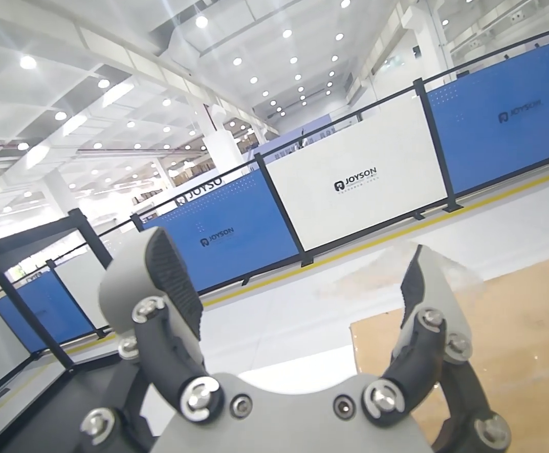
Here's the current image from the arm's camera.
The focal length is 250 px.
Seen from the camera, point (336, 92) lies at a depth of 5.32 m.
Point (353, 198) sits 2.34 m from the camera.
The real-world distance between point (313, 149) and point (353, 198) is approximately 0.61 m.
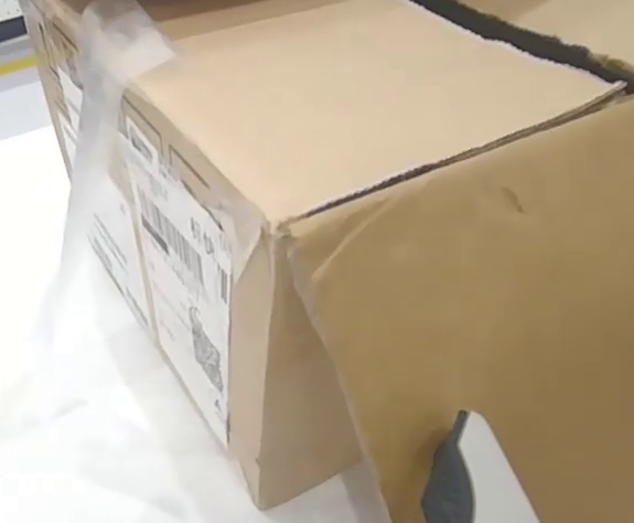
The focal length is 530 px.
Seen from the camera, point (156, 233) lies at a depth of 0.20 m.
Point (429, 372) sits 0.13 m from the camera.
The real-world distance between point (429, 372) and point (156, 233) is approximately 0.12 m.
